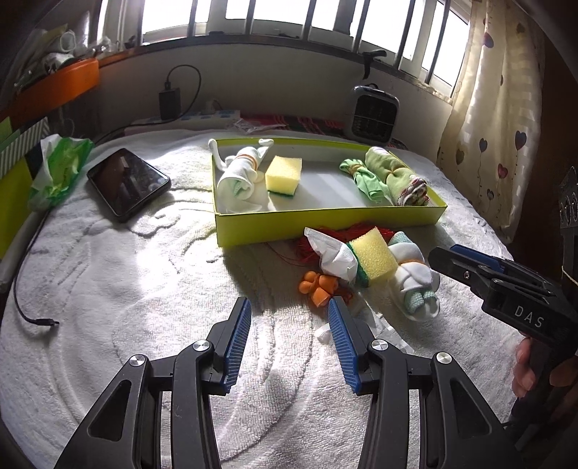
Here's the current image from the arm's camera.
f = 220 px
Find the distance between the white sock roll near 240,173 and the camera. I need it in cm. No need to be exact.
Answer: Around 19 cm
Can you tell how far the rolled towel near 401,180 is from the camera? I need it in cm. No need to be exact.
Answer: Around 24 cm
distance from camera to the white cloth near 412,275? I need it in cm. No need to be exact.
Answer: Around 15 cm
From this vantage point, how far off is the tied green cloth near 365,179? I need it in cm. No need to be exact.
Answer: Around 26 cm
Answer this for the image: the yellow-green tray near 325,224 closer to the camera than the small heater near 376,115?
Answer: Yes
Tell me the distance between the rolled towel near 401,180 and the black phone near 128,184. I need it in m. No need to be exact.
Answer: Around 0.33 m
